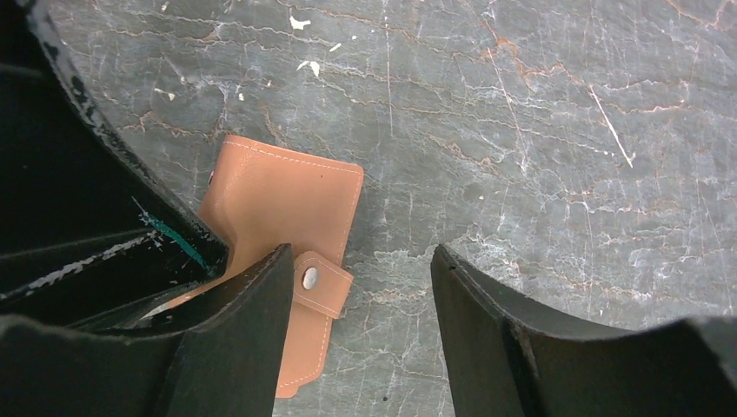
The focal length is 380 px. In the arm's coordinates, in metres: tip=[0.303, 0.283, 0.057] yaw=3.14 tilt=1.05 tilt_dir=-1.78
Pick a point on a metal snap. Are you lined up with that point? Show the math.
Metal snap: pixel (310, 274)
Where the gripper would land, going straight down: (346, 252)
Error right in the image: about -0.018 m
Error up in the image: about -0.009 m
Image right, in the arm's axes = (cos(yaw), sin(yaw)) = (cos(3.14), sin(3.14)) = (-1.000, 0.002)
Image up, in the arm's axes = (-sin(yaw), cos(yaw)) = (-0.002, -1.000)
Move = error right * image right + error up * image up = -0.018 * (-1.000, 0.002) + (-0.009) * (-0.002, -1.000) = (0.018, 0.009) m
New position = tip + move = (0.303, 0.283) + (0.018, 0.009) = (0.321, 0.292) m
Distance to move = sqrt(0.018^2 + 0.009^2) = 0.02012 m
Lined up (within 0.02 m)? 0.02012 >= 0.02, so no
